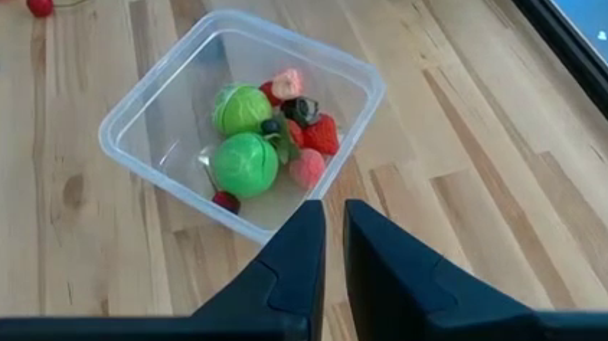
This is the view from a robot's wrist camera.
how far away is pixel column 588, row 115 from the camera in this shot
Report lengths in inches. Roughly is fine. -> about 18 in
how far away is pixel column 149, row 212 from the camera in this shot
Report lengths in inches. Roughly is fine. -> about 15 in
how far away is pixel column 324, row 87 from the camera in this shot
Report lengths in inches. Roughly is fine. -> about 18 in
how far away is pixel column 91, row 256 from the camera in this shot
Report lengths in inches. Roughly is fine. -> about 14 in
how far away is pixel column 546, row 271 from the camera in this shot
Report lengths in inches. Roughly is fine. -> about 15 in
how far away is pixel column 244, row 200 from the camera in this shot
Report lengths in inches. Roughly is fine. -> about 15 in
